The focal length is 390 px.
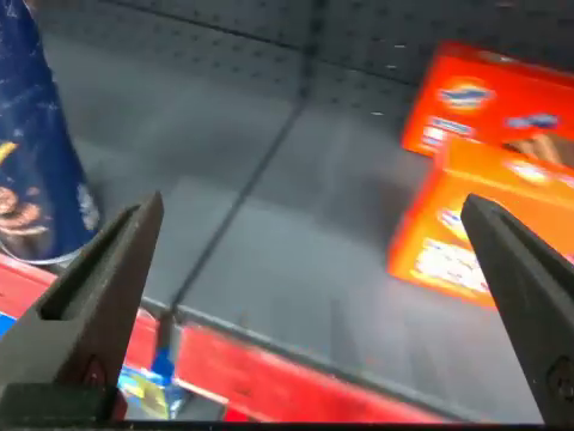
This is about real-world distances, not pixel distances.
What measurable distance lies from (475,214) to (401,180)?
0.266 meters

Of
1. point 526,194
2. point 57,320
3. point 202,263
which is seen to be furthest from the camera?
point 202,263

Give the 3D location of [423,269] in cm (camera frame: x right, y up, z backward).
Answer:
(9.8, -3.9, -28.1)

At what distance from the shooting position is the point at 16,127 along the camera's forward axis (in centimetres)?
19.6

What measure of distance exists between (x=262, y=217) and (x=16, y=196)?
0.165 meters

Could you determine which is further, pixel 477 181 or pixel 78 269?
pixel 477 181

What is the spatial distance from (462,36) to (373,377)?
31.7 cm

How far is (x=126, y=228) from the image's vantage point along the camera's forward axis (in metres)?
0.103

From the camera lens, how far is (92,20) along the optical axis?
1.512 ft

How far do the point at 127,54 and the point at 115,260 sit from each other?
46.4cm

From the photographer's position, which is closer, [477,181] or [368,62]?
[477,181]

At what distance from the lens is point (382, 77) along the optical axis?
0.412m

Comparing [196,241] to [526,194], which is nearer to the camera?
[526,194]

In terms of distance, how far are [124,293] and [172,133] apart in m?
0.309

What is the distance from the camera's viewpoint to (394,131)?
43.2 cm

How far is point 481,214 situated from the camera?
11.2 cm

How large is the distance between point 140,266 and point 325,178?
27.1 centimetres

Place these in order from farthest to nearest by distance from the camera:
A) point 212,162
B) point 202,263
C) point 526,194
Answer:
point 212,162 → point 202,263 → point 526,194

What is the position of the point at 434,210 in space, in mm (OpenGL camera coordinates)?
(92, 3, -245)

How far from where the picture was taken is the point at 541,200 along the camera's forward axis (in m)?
0.219

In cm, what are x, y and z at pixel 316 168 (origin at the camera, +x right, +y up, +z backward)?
(2.8, 4.5, -37.0)

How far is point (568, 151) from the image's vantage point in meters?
0.376

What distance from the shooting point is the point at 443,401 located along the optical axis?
231mm
